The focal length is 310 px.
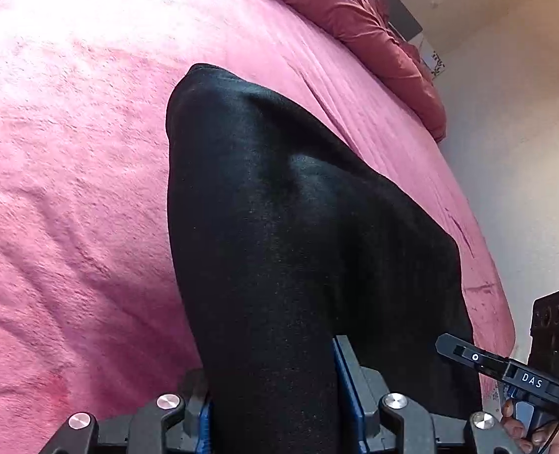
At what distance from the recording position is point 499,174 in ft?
5.314

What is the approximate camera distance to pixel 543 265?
1.285 metres

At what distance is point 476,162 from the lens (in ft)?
5.837

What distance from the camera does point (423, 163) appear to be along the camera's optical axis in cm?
86.1

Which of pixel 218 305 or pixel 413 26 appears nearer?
pixel 218 305

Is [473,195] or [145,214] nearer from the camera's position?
[145,214]

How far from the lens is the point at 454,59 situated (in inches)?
80.20

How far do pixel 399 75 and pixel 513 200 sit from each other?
111.8 centimetres

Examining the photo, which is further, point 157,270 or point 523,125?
point 523,125

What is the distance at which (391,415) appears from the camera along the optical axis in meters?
0.069

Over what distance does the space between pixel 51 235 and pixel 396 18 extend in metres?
2.287

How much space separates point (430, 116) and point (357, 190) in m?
1.544

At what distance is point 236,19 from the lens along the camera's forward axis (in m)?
0.474

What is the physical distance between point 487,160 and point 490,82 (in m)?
0.706

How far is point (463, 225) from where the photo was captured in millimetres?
894

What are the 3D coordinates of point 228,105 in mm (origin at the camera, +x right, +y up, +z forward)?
(-21, 51, 119)

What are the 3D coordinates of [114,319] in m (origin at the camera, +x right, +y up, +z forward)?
(-0.078, -0.041, 0.124)

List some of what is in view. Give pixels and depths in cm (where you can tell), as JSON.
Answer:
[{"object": "black pants", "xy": [287, 212]}, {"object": "pink bed", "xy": [39, 163], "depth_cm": 13.0}]
